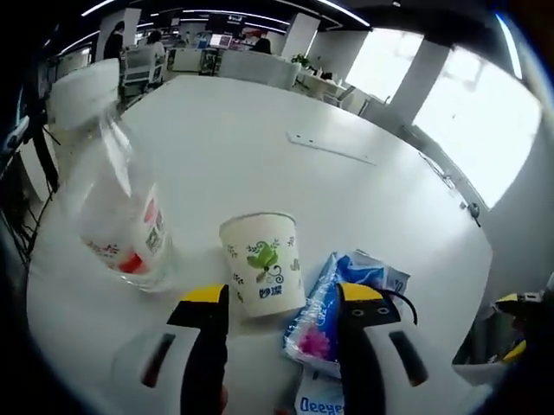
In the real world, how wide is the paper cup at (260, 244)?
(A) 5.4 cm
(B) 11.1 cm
A
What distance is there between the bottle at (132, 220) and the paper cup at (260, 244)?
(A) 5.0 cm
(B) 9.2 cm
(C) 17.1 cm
B
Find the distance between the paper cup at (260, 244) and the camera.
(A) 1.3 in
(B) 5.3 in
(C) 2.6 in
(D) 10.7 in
B
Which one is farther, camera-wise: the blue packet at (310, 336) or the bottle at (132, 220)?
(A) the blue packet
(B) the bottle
A
